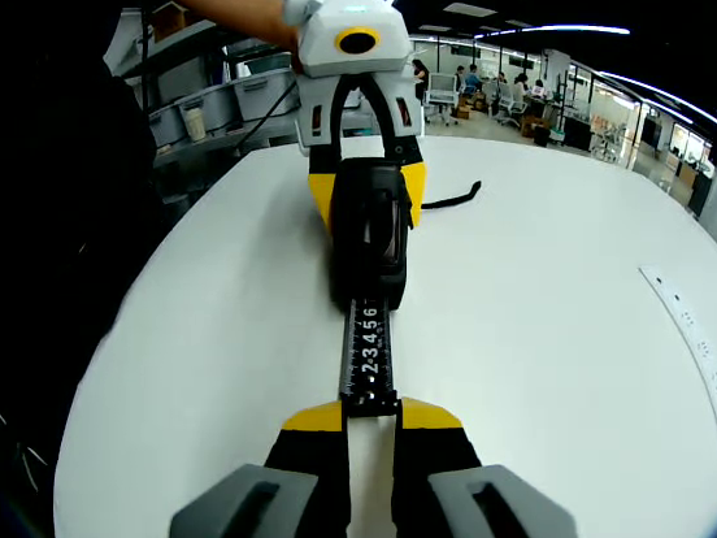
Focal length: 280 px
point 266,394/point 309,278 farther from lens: point 309,278
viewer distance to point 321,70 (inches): 6
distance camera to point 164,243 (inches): 11
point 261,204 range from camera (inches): 13
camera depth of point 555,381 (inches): 5
